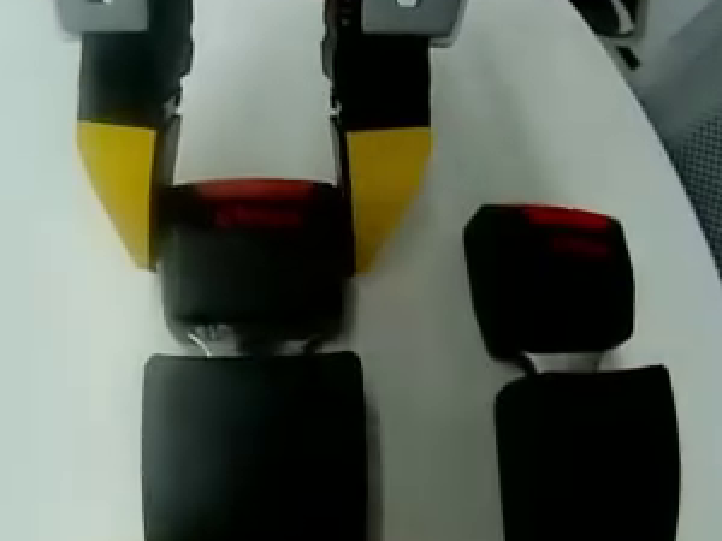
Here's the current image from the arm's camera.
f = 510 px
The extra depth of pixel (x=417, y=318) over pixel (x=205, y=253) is 2.8 cm.
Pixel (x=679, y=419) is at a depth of 16.2 cm.
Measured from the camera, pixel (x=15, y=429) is 11.7 cm away.
